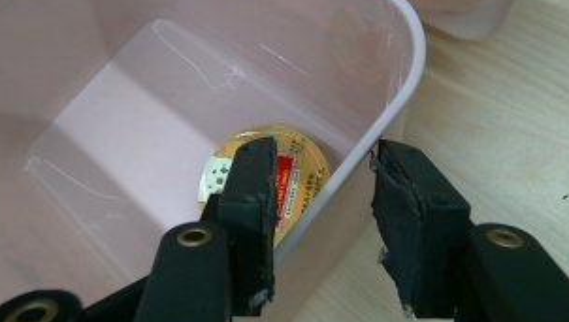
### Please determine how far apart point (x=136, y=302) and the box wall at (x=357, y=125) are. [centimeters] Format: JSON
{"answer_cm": 17.5}

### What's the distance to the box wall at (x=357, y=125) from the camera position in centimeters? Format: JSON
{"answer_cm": 22.6}

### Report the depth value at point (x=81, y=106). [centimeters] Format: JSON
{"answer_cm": 28.0}

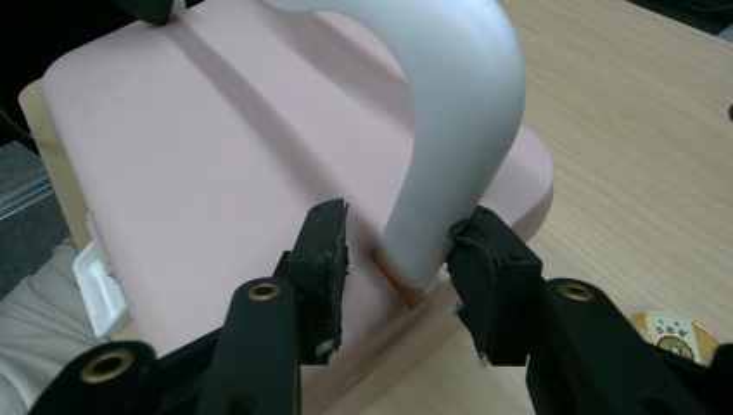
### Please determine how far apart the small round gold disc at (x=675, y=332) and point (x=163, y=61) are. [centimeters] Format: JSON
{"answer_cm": 31.0}

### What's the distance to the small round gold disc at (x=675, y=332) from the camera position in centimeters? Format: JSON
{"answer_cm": 21.5}

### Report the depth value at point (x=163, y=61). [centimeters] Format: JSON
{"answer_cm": 17.5}

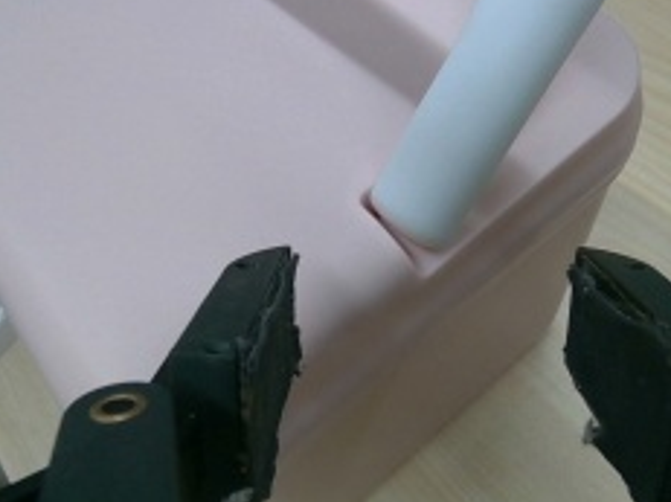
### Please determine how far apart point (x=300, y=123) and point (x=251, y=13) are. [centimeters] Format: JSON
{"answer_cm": 4.0}

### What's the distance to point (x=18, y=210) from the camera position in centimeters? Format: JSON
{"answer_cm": 14.7}

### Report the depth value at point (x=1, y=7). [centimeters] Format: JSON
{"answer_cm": 17.9}

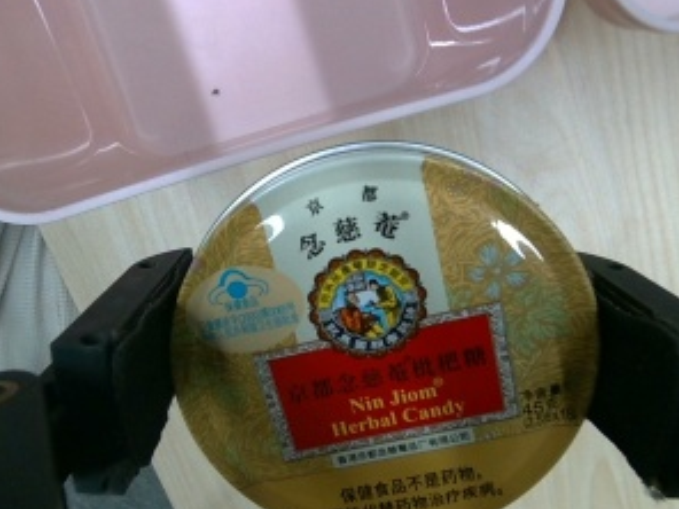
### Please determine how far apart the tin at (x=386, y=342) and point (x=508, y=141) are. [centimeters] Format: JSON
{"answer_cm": 20.7}

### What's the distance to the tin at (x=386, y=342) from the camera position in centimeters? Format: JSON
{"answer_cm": 7.1}

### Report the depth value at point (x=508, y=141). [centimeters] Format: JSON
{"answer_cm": 24.9}

